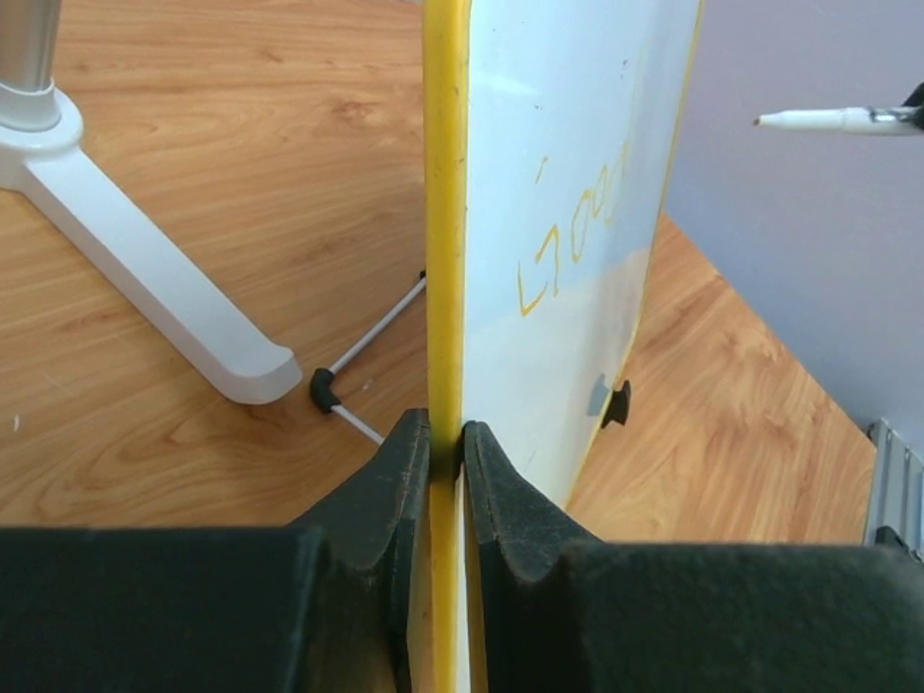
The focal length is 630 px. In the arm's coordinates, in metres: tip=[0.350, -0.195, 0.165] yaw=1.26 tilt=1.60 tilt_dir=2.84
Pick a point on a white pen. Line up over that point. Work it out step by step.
White pen: at (858, 121)
Spot straight below the gripper: (446, 430)
Offset right in the picture ≈ 0.125 m
Offset up in the picture ≈ 0.133 m
Picture right, in the arm's axes = (cos(yaw), sin(yaw)) = (cos(1.26), sin(1.26)) = (0.306, 0.952)
Picture up, in the arm's axes = (-sin(yaw), cos(yaw)) = (-0.952, 0.306)
Move = offset right × picture right + offset up × picture up = 0.125 × (0.306, 0.952) + 0.133 × (-0.952, 0.306) = (-0.088, 0.160) m
New position = tip + move = (0.350, -0.195) + (-0.088, 0.160) = (0.262, -0.035) m
Distance to move = √((-0.088)² + 0.160²) = 0.183 m
Lined up to begin with (within 0.02 m)? 0.183 ≥ 0.02, so no
